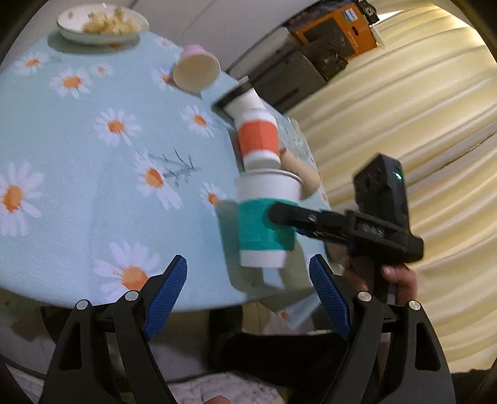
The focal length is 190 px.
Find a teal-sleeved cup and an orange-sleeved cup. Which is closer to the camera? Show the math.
Teal-sleeved cup: pixel (266, 243), depth ~ 17.0 cm
Orange-sleeved cup: pixel (256, 125), depth ~ 26.9 cm
Compare the depths: 17.0 < 26.9
Closer to the camera: teal-sleeved cup
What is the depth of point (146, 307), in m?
0.066
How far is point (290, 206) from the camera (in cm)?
16.5
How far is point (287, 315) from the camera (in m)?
0.494
